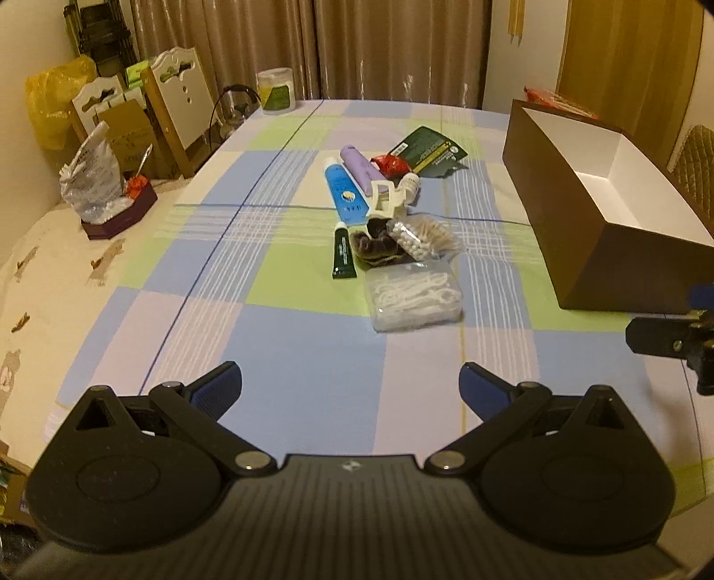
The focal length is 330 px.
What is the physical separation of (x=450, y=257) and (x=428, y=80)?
1459 mm

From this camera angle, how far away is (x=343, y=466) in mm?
58

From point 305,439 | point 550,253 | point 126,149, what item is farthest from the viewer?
point 126,149

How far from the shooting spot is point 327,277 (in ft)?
1.18

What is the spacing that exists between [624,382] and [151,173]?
4.835ft

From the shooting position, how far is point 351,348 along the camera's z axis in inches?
11.76

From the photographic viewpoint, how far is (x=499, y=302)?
0.33m

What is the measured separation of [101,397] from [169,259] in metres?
0.37

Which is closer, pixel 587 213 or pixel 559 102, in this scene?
pixel 587 213

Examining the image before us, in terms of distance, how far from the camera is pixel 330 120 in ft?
2.15

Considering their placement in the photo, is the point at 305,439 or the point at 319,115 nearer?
the point at 305,439

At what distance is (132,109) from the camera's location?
2.910 ft

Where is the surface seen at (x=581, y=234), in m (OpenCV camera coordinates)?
(0.227, -0.050, 0.268)

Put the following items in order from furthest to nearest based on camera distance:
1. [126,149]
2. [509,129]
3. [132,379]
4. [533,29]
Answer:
1. [126,149]
2. [533,29]
3. [509,129]
4. [132,379]

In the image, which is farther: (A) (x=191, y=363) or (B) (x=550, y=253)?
(B) (x=550, y=253)

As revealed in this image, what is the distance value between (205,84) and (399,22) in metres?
0.94

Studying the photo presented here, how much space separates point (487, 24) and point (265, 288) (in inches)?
62.32

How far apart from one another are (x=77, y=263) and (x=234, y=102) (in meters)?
0.86

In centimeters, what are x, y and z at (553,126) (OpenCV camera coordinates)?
(35.8, -28.0, 46.0)

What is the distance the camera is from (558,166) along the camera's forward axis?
31.4cm

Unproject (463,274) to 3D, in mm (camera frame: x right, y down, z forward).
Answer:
(124, -11, 353)

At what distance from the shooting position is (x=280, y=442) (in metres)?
0.24

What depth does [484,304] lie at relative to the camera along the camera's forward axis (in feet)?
1.06
